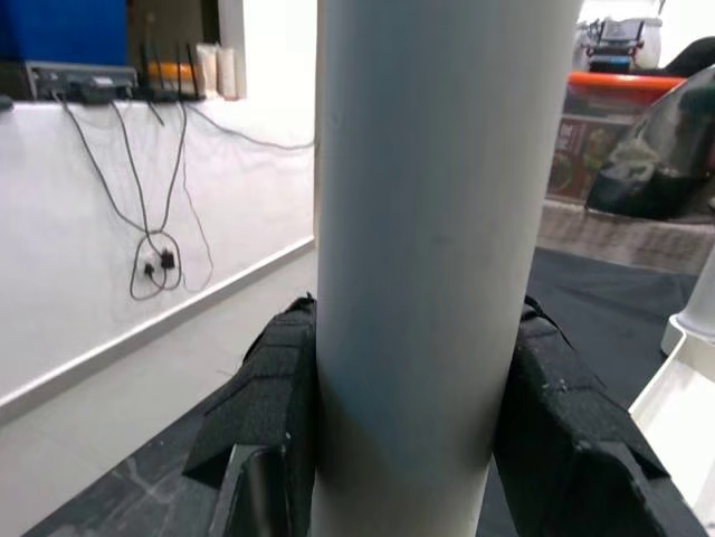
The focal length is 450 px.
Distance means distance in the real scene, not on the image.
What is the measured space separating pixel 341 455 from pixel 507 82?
63 millimetres

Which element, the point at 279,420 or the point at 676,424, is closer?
the point at 279,420

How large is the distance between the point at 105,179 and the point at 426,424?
1383 mm

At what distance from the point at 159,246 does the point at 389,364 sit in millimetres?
1542

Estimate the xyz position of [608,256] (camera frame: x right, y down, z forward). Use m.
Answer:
(0.548, -0.015, 0.988)

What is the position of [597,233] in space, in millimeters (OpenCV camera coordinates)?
(522, -67, 986)

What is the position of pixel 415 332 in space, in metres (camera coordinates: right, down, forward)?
(0.008, 0.010, 0.064)

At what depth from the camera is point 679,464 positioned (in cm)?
32.0

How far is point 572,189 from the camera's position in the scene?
1005 mm

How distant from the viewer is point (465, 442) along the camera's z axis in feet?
0.242

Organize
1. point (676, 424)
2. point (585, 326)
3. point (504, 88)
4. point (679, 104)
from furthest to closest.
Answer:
point (679, 104)
point (585, 326)
point (676, 424)
point (504, 88)

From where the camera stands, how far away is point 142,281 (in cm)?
144.1

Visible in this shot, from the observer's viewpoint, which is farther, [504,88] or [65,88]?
[65,88]

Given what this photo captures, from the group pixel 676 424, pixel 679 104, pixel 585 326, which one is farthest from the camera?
pixel 679 104

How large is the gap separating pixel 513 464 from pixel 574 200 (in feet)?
3.452

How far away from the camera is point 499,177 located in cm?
5.9

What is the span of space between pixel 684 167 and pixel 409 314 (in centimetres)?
109.4

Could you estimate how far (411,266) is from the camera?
6.2cm

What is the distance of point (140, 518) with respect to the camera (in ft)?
0.861

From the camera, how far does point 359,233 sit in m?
0.063

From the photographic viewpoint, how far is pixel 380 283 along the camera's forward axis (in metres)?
0.064

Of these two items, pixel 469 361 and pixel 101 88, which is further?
pixel 101 88
